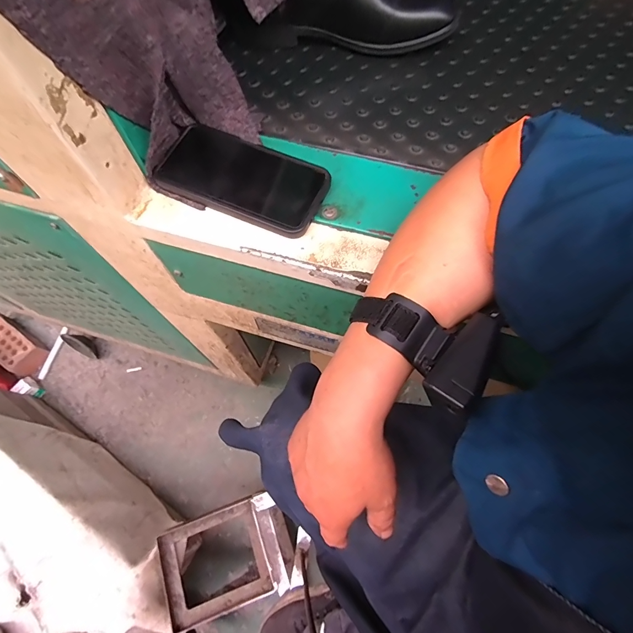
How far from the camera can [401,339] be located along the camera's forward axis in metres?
0.235

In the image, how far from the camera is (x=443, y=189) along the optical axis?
25.3 cm

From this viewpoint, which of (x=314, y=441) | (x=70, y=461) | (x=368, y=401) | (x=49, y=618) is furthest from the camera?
(x=70, y=461)

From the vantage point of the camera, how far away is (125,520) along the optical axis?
79.5cm

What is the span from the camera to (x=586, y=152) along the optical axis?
19.9 centimetres

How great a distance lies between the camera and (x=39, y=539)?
0.688 m

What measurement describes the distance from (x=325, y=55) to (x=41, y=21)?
356mm

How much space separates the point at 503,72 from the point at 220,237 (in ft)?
1.421

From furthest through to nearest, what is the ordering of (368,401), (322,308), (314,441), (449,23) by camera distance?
(449,23)
(322,308)
(314,441)
(368,401)

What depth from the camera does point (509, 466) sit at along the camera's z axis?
0.729 feet

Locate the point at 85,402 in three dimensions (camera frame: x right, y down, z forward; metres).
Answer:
(-0.769, 0.285, 1.143)

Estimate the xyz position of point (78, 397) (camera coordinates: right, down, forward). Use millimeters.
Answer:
(-798, 271, 1152)

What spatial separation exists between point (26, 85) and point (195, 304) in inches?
12.33

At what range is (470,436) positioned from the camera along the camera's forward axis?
252 millimetres

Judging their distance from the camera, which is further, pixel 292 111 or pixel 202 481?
pixel 202 481

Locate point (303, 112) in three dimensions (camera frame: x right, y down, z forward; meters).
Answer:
(-0.016, -0.251, 0.424)

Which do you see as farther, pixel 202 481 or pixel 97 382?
pixel 97 382

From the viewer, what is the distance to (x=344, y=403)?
237 mm

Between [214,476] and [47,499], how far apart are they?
41.9 centimetres

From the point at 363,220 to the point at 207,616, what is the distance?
2.760 feet

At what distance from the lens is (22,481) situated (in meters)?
0.747

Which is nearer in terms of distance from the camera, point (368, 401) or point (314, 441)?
point (368, 401)

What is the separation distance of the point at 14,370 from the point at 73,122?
1250 mm
